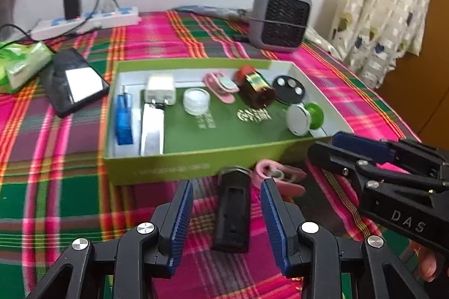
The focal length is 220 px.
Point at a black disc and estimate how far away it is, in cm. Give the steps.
Location: (289, 89)
Endpoints: (283, 103), (292, 77)
Size in pixels = sqrt((292 - 283)^2 + (103 - 77)^2) = 28 px
Physical size: about 3.6 cm
Depth = focal length * physical size / size in pixels = 220 * 3.6 / 28 = 28.3 cm
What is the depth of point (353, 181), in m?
0.123
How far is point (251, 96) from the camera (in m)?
0.255
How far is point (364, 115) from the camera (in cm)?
31.3
